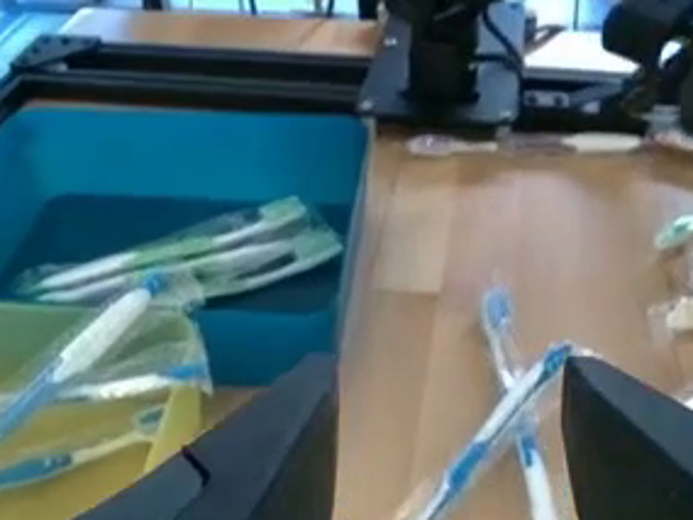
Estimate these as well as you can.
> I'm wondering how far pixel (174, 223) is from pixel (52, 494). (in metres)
0.217 metres
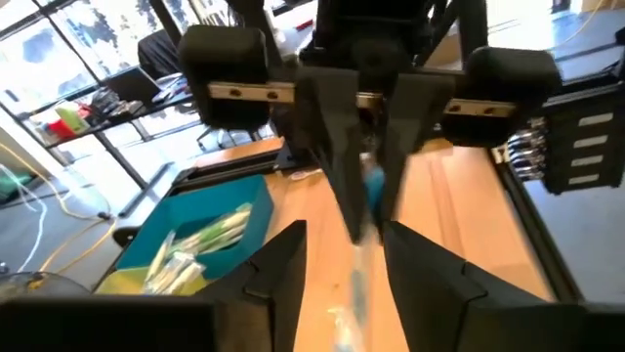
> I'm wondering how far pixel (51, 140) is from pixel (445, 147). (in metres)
2.823 metres
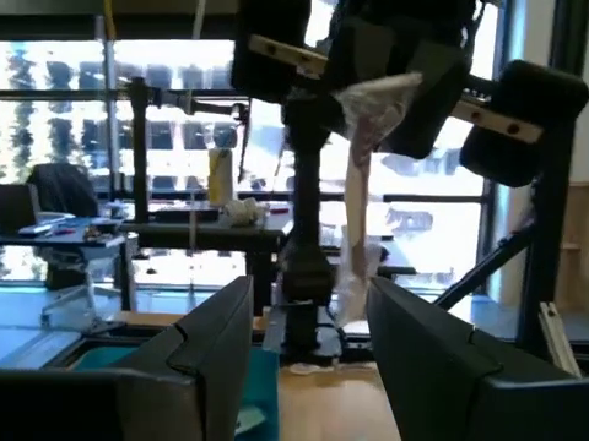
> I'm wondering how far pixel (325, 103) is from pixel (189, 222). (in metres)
0.903 metres
